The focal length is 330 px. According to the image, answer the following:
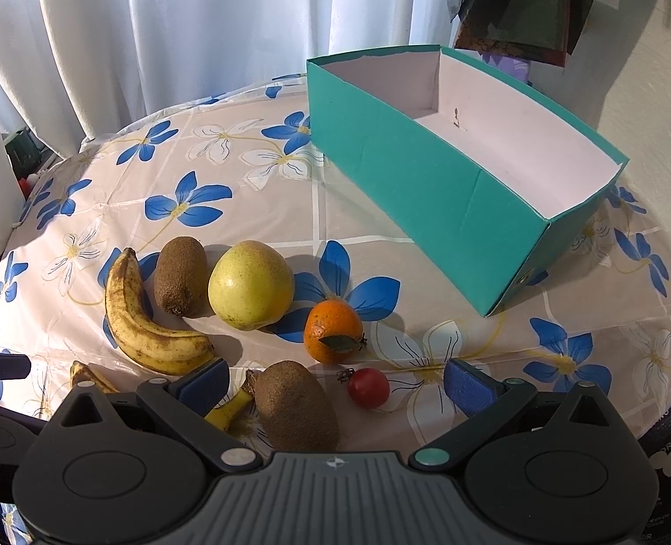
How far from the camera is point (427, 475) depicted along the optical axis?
4.9 centimetres

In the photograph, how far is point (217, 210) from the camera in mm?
317

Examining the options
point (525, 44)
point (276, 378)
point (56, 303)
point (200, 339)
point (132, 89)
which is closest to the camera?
point (276, 378)

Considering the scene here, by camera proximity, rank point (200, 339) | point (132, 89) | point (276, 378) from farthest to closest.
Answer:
point (132, 89) > point (200, 339) > point (276, 378)

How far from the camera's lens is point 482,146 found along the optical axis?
1.252 ft

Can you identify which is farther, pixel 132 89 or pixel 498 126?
pixel 132 89

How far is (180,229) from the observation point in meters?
0.30

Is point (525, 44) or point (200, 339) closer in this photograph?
point (200, 339)

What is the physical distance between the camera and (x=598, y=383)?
7.89 inches

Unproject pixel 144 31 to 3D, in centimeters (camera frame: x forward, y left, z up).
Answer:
(35.5, 30.7, 39.4)

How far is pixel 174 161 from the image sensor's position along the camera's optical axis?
375mm

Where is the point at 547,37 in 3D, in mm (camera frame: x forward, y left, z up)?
(253, -250, 282)

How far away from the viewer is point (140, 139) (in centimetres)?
42.0

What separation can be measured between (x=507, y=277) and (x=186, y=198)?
0.32 meters

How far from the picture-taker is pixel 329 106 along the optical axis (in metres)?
0.29

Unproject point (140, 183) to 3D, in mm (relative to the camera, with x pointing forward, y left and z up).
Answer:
(354, 247, 115)

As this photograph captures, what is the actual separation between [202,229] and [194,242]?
0.166 feet

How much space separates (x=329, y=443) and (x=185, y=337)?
0.395 ft

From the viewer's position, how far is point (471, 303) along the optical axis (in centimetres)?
24.8

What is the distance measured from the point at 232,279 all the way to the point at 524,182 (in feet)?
1.14

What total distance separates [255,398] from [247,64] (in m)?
0.56

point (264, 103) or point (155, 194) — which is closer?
point (155, 194)

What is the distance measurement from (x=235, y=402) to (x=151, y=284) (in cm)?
14.3
